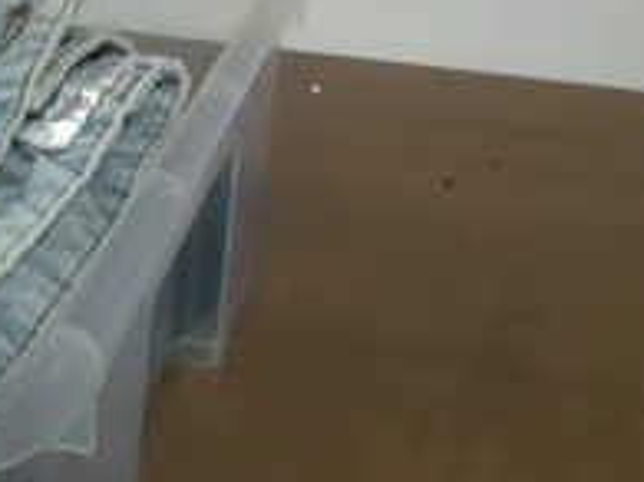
Prompt: I'm wondering how far the point at <338, 179> is from the point at <404, 298>. (Unit: metres) Answer in a sentence.
Response: It's about 0.094 meters.

Prompt: Work out how far the point at <596, 236> is from the point at <265, 348>. (Unit: metres) Answer in a sentence.
Response: That's roughly 0.163 meters.

Prompt: What's the distance to the point at <246, 397> from the camera position? (Unit: metres) Answer in a sentence.
Response: I'd say 0.372 meters.

Prompt: Give me the range from the camera to the point at <265, 348>. (Unit: metres) Answer in a sentence.
Response: It's 0.395 meters away.

Prompt: Verify: the point at <473, 70> has smaller depth from the camera than the point at <596, 236>. Yes or no?
Response: no

Prompt: Estimate how far from the lens the point at <556, 137> is. (Unit: metres) Answer in a sentence.
Response: I'd estimate 0.550 meters.

Prompt: If I drew a straight line from the point at <473, 70> to the point at <246, 397>, how long would it be? (Unit: metres) Answer in a sentence.
Response: I'd say 0.304 meters.

Prompt: Who's farther from the camera here, the point at <404, 298> or the point at <338, 179>? Answer in a sentence.
Response: The point at <338, 179> sits farther back.

